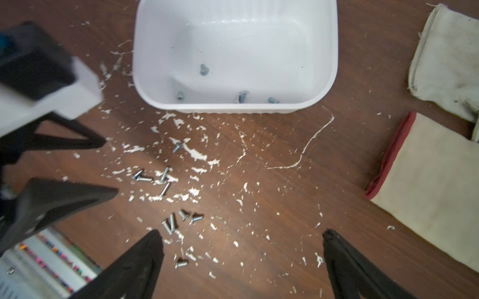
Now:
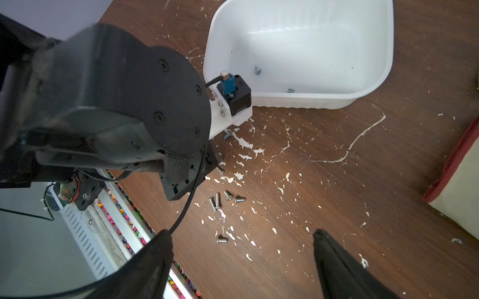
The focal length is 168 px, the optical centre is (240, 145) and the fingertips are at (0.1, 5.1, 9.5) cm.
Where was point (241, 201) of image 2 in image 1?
[198, 218]
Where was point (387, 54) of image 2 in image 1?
[332, 60]
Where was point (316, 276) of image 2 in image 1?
[279, 280]
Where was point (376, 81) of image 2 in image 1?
[324, 87]
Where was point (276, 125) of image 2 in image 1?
[230, 132]
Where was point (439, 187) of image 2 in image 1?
[379, 184]
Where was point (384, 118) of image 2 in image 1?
[333, 119]
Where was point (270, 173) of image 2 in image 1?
[227, 185]
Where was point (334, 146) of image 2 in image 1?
[289, 151]
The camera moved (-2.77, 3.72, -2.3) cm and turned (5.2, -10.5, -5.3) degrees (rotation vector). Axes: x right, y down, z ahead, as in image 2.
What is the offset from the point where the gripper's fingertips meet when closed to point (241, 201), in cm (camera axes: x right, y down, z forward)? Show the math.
Match in image 1: (198, 218)
Lens distortion: small
Corrected for the turn = (198, 218) rotated by (-5.2, 10.5, 5.3) degrees = (221, 231)
Shift in y = 231 - 201 = 30 px
Pixels from centre = 231 - 145 = 86 px
Depth = (focal length * move down - pixels from centre * move ahead) / shift = (168 * 3.72 - 86 * (-2.3)) / 30 = (624.96 - (-197.8)) / 30 = 822.76 / 30 = 27.4 cm
Right of the camera ~ 0.1 cm
Down from the camera ~ 8.5 cm
From the fingertips = (right, down, depth) - fingertips = (0.1, 8.5, 27.4) - (0.1, 5.1, 9.5) = (0.0, 3.4, 17.9) cm
Between the fingers? no
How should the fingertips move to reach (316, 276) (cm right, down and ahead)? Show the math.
Match in image 1: (279, 280)
Lens distortion: small
Corrected for the turn = (279, 280) rotated by (-5.2, 10.5, 5.3) degrees = (303, 322)
Shift in y = 322 - 276 = 46 px
Pixels from centre = 322 - 145 = 177 px
Depth = (focal length * move down - pixels from centre * move ahead) / shift = (168 * 3.72 - 177 * (-2.3)) / 46 = (624.96 - (-407.1)) / 46 = 1032.06 / 46 = 22.4 cm
Right of the camera ~ 10.1 cm
Down from the camera ~ 16.4 cm
From the fingertips = (right, down, depth) - fingertips = (10.1, 16.4, 22.4) - (0.1, 5.1, 9.5) = (10.0, 11.3, 12.9) cm
Between the fingers? no
